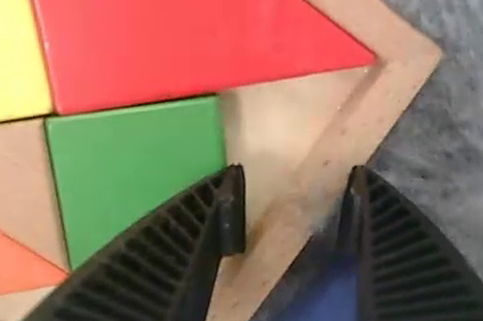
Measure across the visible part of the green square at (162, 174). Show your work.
True size: about 3.6 cm
Endpoints: (57, 194), (226, 163)
Apparent size = sqrt((226 - 57)^2 + (194 - 163)^2) = 172 px
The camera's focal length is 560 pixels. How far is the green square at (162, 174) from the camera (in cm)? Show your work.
Distance from the camera = focal length * true size / apparent size = 560 * 3.6 / 172 = 11.7 cm
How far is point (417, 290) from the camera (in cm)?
8.9
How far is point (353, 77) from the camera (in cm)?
13.1
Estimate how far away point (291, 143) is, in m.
0.132
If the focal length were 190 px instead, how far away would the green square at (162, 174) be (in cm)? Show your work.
Distance from the camera = focal length * true size / apparent size = 190 * 3.6 / 172 = 4.0 cm
